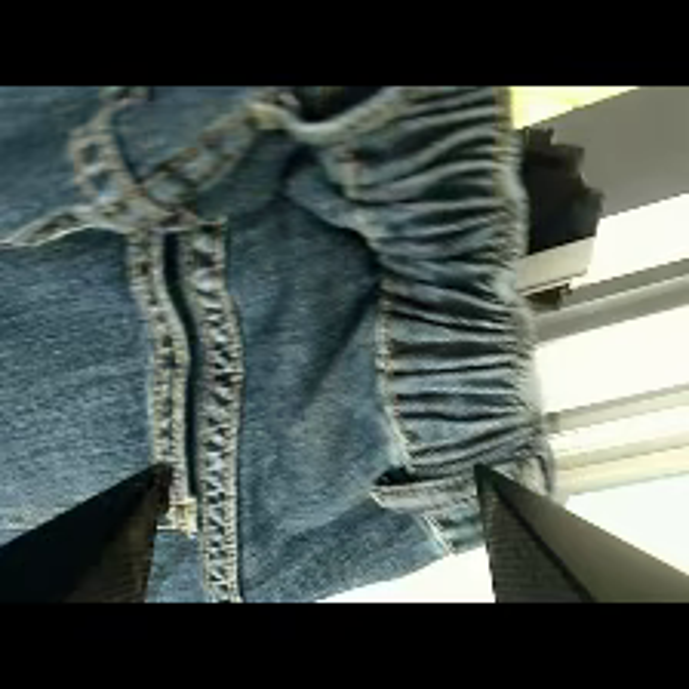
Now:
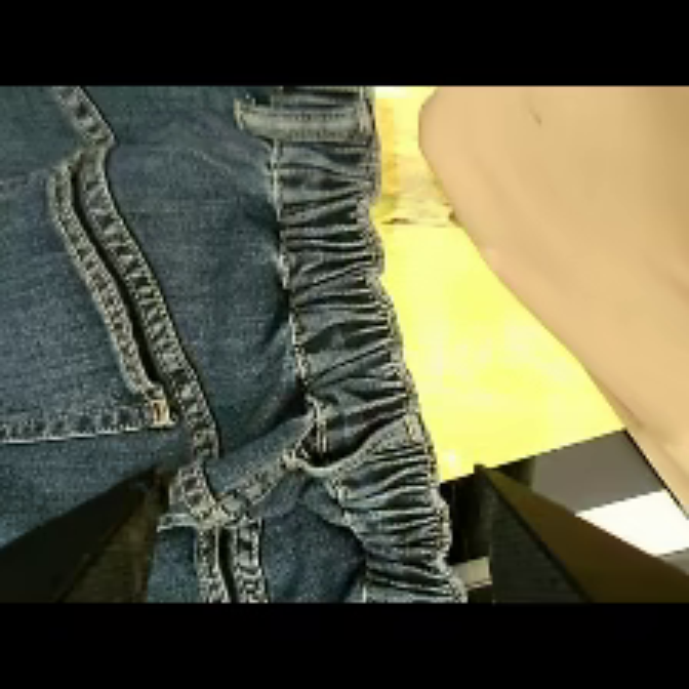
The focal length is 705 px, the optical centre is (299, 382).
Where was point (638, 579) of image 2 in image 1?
on the gripper
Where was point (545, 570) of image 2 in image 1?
on the gripper
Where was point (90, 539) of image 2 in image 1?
on the gripper
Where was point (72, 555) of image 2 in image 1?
on the gripper
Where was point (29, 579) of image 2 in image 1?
on the gripper
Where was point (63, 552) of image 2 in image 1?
on the gripper
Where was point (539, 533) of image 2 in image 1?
on the gripper
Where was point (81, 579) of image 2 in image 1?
on the gripper
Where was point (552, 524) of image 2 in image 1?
on the gripper
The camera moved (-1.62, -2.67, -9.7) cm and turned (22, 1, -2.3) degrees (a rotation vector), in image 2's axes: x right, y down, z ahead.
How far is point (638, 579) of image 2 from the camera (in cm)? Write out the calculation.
Match in image 1: it moves with the camera, so can't triangulate
Depth: about 10.9 cm
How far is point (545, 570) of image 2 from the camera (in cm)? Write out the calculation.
Match in image 1: it moves with the camera, so can't triangulate
Depth: about 12.7 cm
